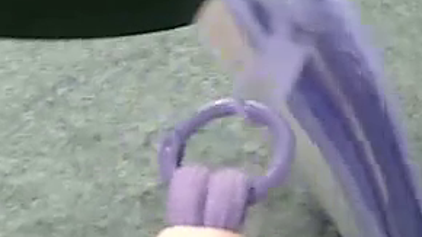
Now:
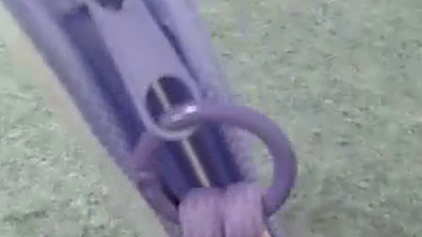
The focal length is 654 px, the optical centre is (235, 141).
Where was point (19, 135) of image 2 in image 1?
[184, 52]
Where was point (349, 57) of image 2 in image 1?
out of view
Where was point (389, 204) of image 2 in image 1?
out of view
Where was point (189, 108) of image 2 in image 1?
moved
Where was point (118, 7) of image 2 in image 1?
moved
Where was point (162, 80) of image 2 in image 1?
moved
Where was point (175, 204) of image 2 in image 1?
on the gripper
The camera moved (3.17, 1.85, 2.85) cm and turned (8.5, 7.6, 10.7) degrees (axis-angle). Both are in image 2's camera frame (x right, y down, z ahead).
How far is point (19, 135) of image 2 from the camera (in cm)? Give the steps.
Same point in image 1: (184, 52)
Lens distortion: small
Corrected for the turn = (184, 52) rotated by (-8.5, -7.6, -10.7) degrees = (90, 168)
Parallax in x = 90 - 19 = 71 px
Pixels from centre = 90 - 235 = -145 px
Depth = (focal length × move right - pixels from centre × move ahead) / parallax = (654 × 3.17 - (-145) × 2.85) / 71 = (2073.18 - (-413.25)) / 71 = 2486.43 / 71 = 35.0 cm
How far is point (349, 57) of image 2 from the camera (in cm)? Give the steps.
Same point in image 1: out of view, so can't triangulate
Estimated depth ≈ 39.6 cm
